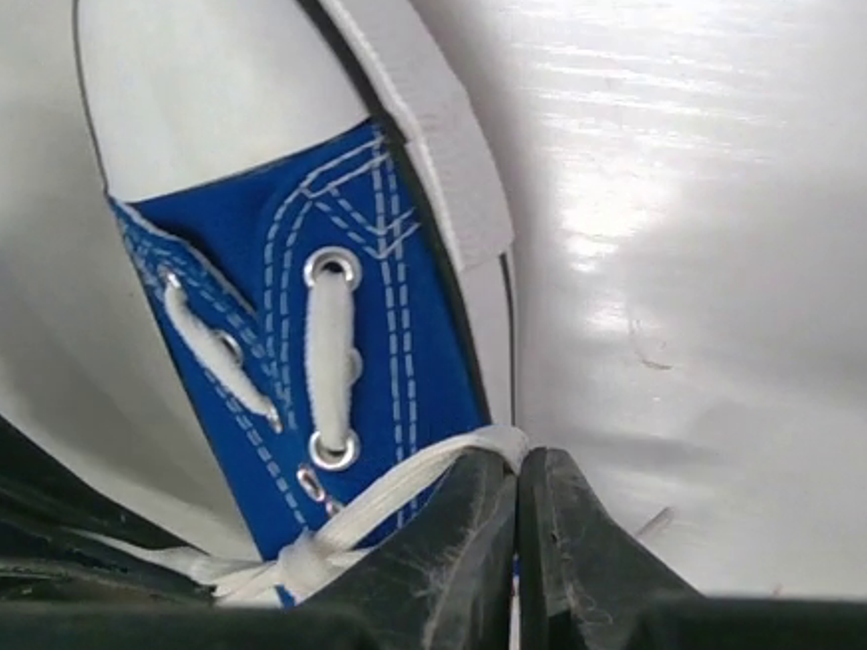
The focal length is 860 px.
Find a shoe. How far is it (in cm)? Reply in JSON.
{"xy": [289, 142], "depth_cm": 15.3}
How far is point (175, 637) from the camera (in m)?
0.033
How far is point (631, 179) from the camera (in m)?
0.175
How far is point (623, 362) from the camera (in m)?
0.192
